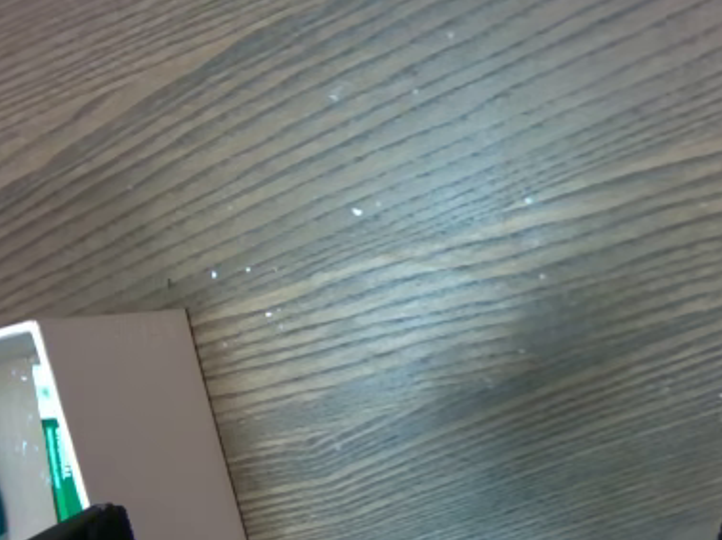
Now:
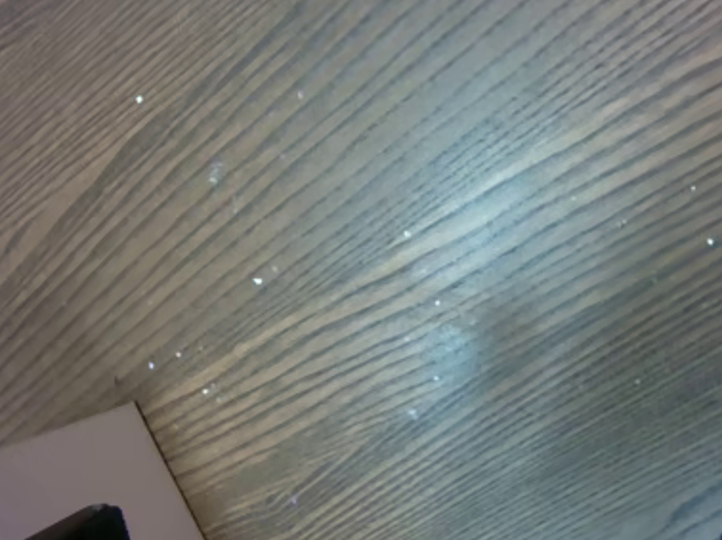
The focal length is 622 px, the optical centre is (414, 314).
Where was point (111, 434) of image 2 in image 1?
[164, 335]
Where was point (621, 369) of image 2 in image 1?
[708, 380]
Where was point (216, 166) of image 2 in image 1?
[341, 85]
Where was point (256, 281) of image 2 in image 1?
[355, 212]
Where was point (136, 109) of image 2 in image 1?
[267, 4]
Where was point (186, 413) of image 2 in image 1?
[240, 332]
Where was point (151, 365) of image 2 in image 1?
[214, 274]
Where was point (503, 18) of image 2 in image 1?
[676, 13]
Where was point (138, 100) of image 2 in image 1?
out of view
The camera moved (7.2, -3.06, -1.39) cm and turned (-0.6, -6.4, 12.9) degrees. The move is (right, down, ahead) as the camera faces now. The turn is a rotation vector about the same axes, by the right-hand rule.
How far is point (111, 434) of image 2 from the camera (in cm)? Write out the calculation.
Match in image 1: (164, 335)
Lens distortion: small
Corrected for the turn = (164, 335) rotated by (0.6, 6.4, -12.9) degrees = (251, 373)
Disparity in x = 251 − 111 = 140 px
Pixels from centre = 251 − 414 = -163 px
Depth = (focal length × move right − pixels from centre × move ahead) / disparity = (622 × 7.2 − (-163) × (-1.39)) / 140 = (4478.4 − 226.57) / 140 = 4251.83 / 140 = 30.4 cm
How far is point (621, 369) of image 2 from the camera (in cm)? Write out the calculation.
Match in image 1: (708, 380)
Lens distortion: small
Corrected for the turn = (708, 380) rotated by (0.6, 6.4, -12.9) degrees = (805, 298)
Disparity in x = 805 − 621 = 184 px
Pixels from centre = 805 − 414 = 391 px
Depth = (focal length × move right − pixels from centre × move ahead) / disparity = (622 × 7.2 − 391 × (-1.39)) / 184 = (4478.4 − (-543.49)) / 184 = 5021.89 / 184 = 27.3 cm
